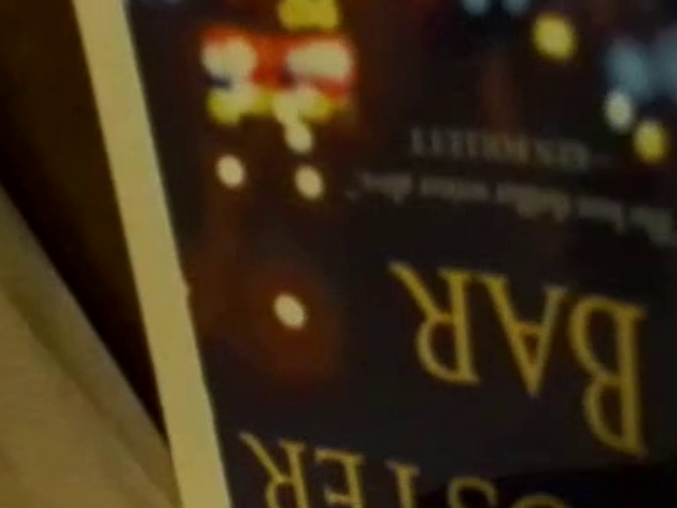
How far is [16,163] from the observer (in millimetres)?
213

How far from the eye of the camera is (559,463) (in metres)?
0.13

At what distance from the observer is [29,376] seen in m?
0.22

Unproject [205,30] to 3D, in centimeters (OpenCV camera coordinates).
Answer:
(-1.4, -2.4, 14.7)

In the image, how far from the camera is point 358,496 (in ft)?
0.51

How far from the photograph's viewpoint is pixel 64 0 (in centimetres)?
19.7

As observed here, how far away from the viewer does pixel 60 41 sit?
20.0 cm

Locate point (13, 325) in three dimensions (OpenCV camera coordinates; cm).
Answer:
(-5.2, 1.2, 22.1)

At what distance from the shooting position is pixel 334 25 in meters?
0.14

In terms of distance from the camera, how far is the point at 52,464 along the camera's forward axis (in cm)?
23.0

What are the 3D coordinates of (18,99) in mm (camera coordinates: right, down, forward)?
(-47, -23, 209)

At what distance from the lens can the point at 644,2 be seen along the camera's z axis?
4.43 inches

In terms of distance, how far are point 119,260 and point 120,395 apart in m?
0.02
